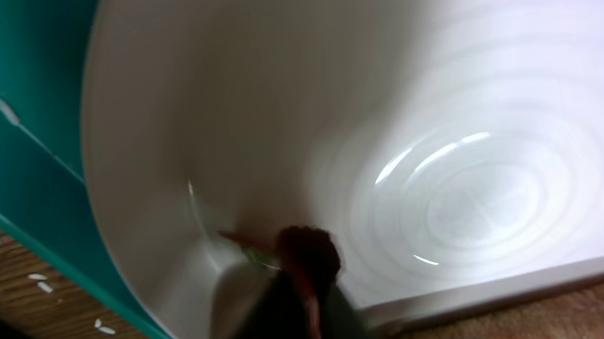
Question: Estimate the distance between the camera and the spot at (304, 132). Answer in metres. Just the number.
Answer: 0.078

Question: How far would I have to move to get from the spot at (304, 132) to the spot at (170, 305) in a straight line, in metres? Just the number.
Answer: 0.062

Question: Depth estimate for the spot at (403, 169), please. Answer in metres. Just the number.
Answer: 0.083

